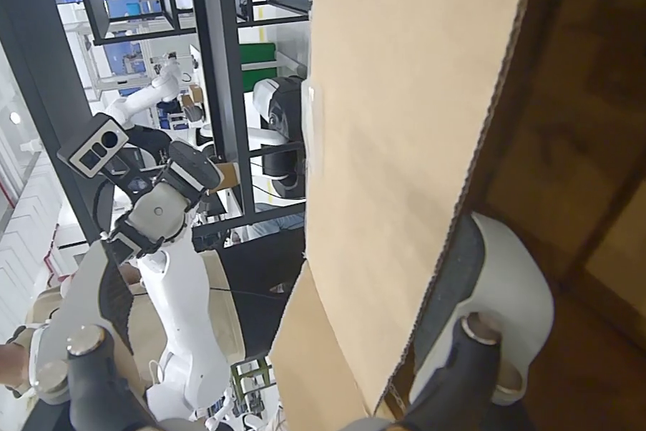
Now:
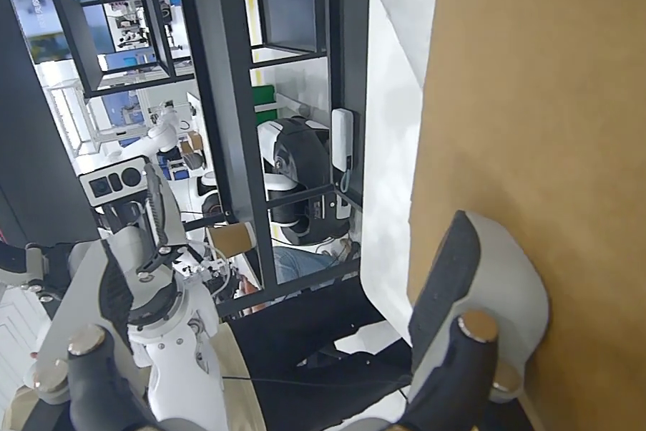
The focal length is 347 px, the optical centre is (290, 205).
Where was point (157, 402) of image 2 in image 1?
[159, 269]
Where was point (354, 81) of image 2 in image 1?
hidden
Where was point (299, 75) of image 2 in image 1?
[299, 35]
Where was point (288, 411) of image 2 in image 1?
[260, 319]
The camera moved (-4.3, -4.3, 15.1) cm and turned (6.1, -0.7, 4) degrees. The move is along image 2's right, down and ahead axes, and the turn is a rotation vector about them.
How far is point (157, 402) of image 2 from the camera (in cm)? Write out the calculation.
In image 1: (159, 269)
Lens distortion: small
With the camera's turn undone = (159, 269) rotated by (-6.1, 0.7, -4) degrees = (167, 317)
Disparity in y = 317 − 402 = -85 px
Pixels from centre = 317 − 205 = 112 px
Depth = (focal length × move down − pixels from centre × move ahead) ÷ disparity = (347 × (-4.3) − 112 × 15.1) ÷ (-85) = (-1492.1 − 1691.2) ÷ (-85) = -3183.3 ÷ (-85) = 37.5 cm
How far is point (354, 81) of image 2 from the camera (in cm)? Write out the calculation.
In image 1: hidden, so can't triangulate
Depth by eye ≈ 80.9 cm
